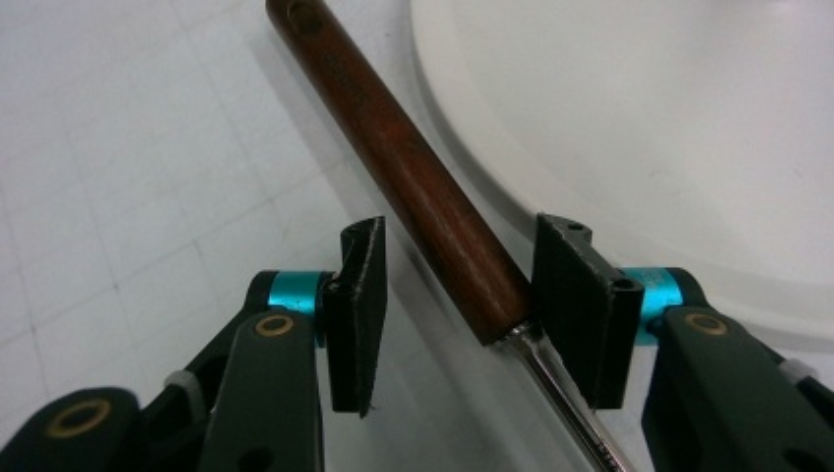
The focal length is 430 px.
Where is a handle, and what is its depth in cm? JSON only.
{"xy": [414, 168], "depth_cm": 10.3}
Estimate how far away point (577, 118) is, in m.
0.111
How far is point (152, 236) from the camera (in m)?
0.122
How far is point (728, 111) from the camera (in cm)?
10.8
